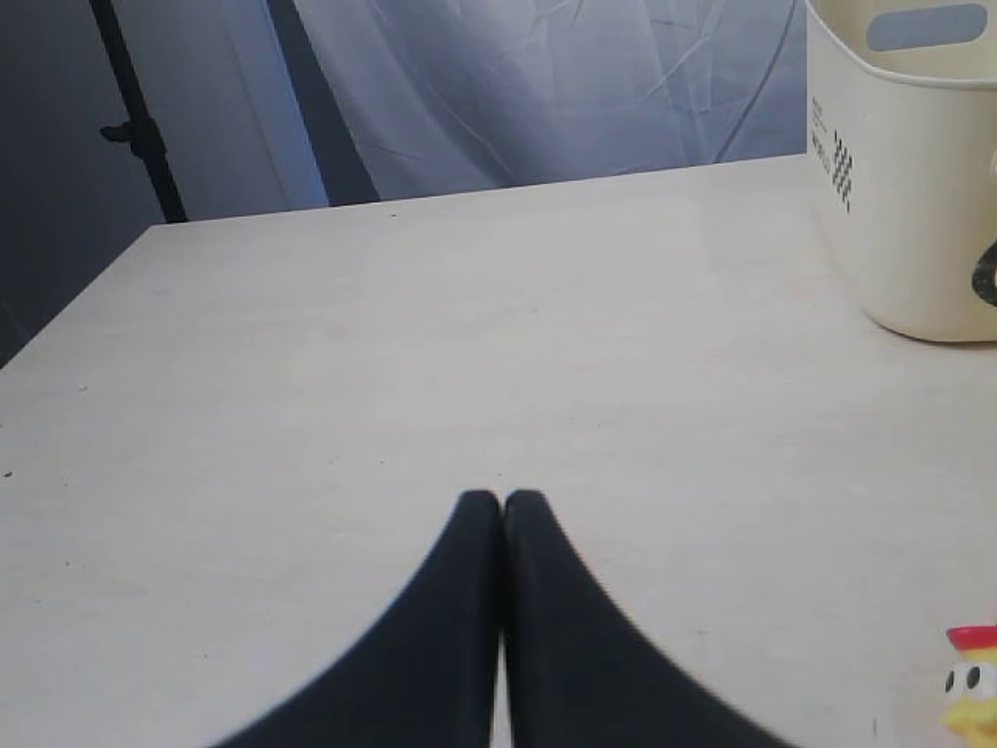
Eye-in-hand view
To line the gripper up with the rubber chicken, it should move 159 mm to the right and 130 mm down.
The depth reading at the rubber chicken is 262 mm.
